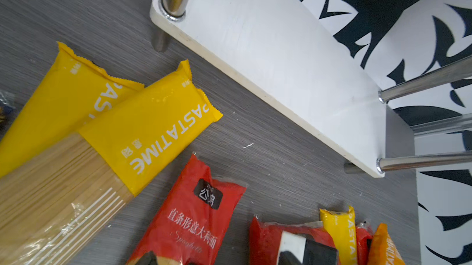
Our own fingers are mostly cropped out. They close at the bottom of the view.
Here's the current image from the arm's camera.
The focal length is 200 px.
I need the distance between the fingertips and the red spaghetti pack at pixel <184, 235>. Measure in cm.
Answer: Around 12.7 cm.
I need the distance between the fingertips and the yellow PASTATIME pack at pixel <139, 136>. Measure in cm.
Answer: Around 15.3 cm.
